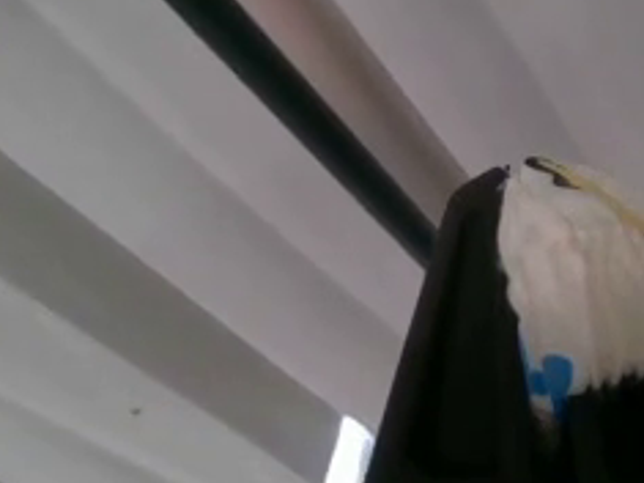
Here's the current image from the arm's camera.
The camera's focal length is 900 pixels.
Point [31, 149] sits 91.6 cm from the camera.
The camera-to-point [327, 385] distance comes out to 126.2 cm.
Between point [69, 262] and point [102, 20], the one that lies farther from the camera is point [69, 262].
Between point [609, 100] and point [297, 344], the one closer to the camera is point [609, 100].
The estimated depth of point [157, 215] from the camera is 99.7 cm.
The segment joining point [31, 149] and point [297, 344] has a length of 43.3 cm.
